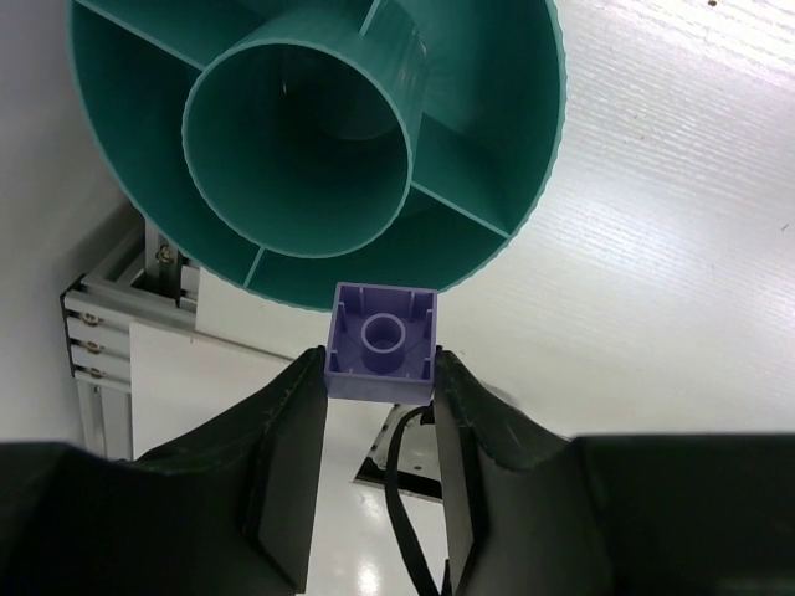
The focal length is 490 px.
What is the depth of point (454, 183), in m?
0.17
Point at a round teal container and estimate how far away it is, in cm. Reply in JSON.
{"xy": [311, 143], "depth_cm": 20.4}
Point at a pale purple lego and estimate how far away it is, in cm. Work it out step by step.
Pixel: (381, 334)
Endpoints: (377, 401), (385, 286)
Size in pixels = sqrt((385 - 377)^2 + (401 - 286)^2) = 115 px
Actual size: about 3.4 cm
Depth = focal length * actual size / size in pixels = 490 * 3.4 / 115 = 14.5 cm
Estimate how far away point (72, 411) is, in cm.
41.3
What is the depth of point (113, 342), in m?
0.35
